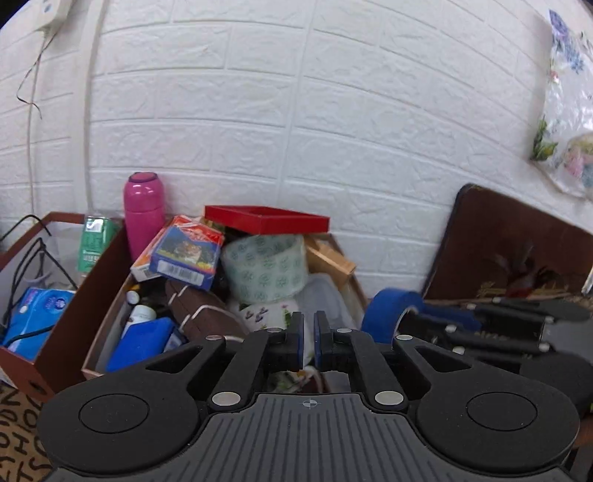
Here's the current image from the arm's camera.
### How much further from the camera does the surface at <268, 170> appear to be than the cardboard box at <107, 349> (centimetres)? Answer in a sentence.
Relative to the cardboard box at <107, 349>, the surface at <268, 170> is further back by 21.0 centimetres.

### How far is the surface at <449, 125> beyond the surface at <488, 304> as seen from the camera (centimetres)? Answer in a sentence.
The camera's distance to the surface at <449, 125> is greater than its distance to the surface at <488, 304> by 22.1 centimetres.

### Could you figure out which of the surface at <225, 66> and the surface at <340, 151> is farther away? Answer in a sentence.
Of the surface at <225, 66> and the surface at <340, 151>, the more remote from the camera is the surface at <340, 151>.

### So how far away from us is the surface at <292, 87> in this picture (centimetres)? Answer in a sentence.
The surface at <292, 87> is at a depth of 33.4 centimetres.

### Has the surface at <328, 158> got more than 20 centimetres of space between it and the camera? Return a boolean.
True

### Any idea how far the cardboard box at <107, 349> is from the surface at <268, 170> (centimetres)? Answer in a sentence.
In the real scene, the cardboard box at <107, 349> and the surface at <268, 170> are separated by 31.2 centimetres, point to point.

